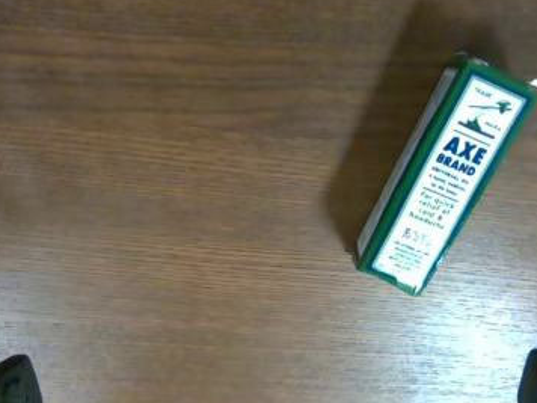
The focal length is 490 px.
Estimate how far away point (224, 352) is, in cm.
24.4
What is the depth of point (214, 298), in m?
0.233
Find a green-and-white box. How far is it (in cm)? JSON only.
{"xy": [481, 101], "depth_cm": 17.9}
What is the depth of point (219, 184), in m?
0.213
